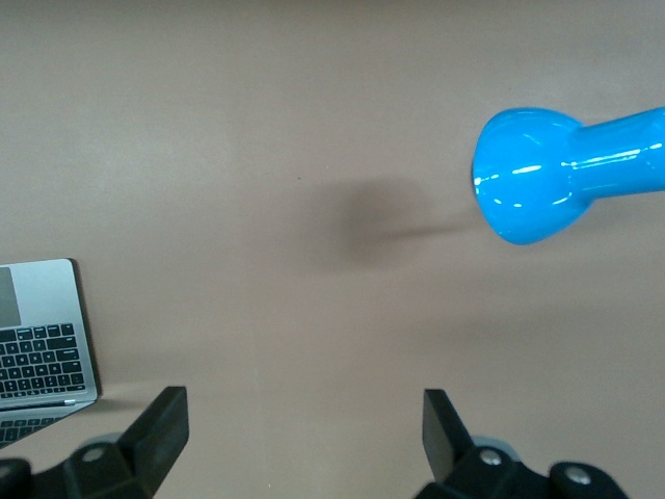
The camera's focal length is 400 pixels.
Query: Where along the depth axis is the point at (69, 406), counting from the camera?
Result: Roughly 22.8 inches from the viewpoint.
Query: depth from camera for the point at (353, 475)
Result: Somewhere near 24.1 inches.
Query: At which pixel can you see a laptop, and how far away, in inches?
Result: (42, 348), 22.3 inches
